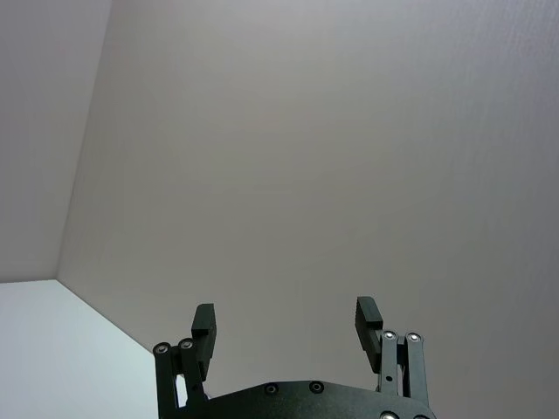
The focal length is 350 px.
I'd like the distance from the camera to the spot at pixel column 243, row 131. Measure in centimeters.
Roughly 47.3 centimetres from the viewpoint.
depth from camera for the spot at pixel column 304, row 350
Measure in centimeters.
Around 41.5 centimetres.
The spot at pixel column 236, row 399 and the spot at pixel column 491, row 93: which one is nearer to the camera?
The spot at pixel column 236, row 399, it seems.
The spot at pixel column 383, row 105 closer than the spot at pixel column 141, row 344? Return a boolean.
true
